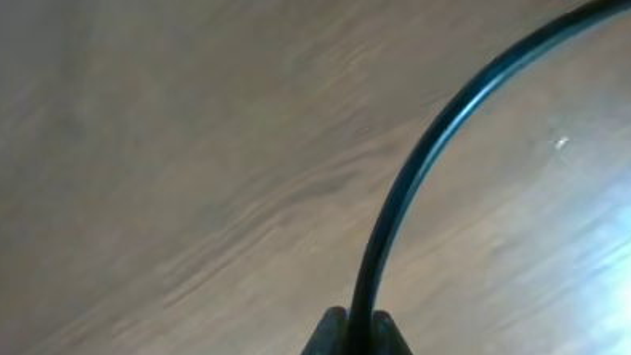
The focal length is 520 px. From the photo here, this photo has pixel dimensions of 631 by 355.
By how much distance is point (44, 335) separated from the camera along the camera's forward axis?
44.0 cm

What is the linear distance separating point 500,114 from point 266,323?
231 mm

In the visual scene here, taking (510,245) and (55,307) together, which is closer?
(510,245)

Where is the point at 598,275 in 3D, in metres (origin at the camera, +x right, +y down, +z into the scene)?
(0.199, 0.070, 0.352)

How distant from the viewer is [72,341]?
1.428 ft

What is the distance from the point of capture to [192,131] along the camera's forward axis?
1.308ft

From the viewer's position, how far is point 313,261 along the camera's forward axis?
391mm

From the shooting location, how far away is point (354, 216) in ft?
1.249

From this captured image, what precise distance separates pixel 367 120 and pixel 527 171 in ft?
0.390

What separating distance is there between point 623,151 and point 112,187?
1.234ft

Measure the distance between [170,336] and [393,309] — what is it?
6.82 inches

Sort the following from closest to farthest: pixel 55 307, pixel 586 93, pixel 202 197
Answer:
pixel 586 93, pixel 202 197, pixel 55 307

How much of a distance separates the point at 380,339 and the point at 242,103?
12.85 inches

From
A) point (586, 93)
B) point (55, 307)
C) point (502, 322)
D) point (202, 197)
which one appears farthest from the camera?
point (55, 307)

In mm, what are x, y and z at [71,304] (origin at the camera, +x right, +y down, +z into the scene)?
(-190, 99, 432)

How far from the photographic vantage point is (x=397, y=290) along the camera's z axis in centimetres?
38.1

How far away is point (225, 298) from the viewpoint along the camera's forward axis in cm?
40.7

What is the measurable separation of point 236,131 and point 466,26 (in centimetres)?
18.4

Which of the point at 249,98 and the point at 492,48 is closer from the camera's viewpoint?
the point at 492,48

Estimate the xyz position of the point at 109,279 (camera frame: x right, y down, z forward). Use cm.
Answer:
(-15.8, 7.8, 42.4)

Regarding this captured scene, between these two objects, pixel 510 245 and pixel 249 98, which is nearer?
pixel 510 245

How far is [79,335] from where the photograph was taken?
1.423 ft

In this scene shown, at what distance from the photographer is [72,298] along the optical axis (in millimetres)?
431
